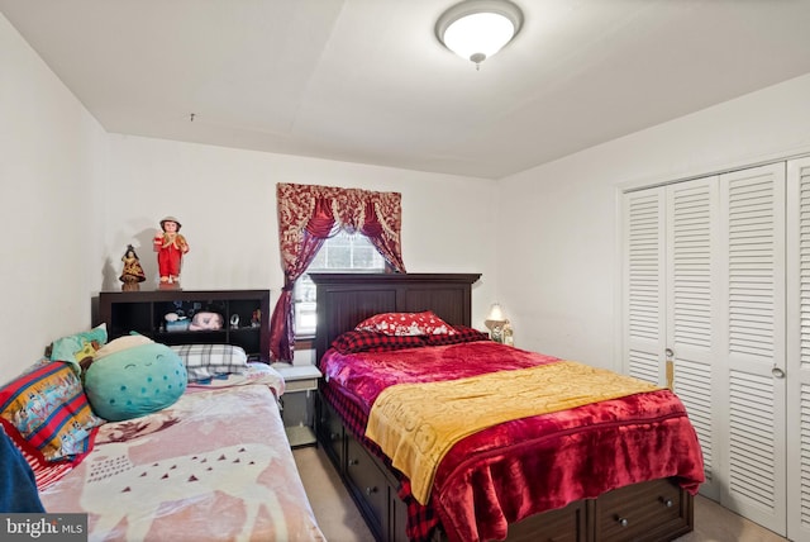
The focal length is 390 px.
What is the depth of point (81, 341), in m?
1.990
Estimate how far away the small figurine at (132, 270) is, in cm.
274.2
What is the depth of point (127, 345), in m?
1.993
